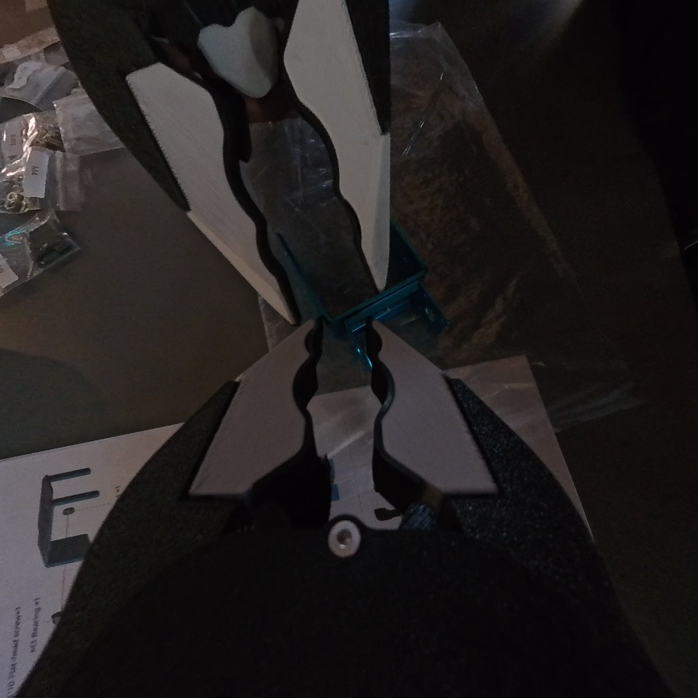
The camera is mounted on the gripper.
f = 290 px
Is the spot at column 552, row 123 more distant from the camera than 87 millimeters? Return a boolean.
True

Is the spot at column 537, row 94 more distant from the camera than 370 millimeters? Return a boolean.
False

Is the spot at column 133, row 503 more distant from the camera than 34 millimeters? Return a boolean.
True

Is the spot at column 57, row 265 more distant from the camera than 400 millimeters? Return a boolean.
False

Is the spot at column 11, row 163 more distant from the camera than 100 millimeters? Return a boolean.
True

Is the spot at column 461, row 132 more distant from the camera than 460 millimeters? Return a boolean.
False

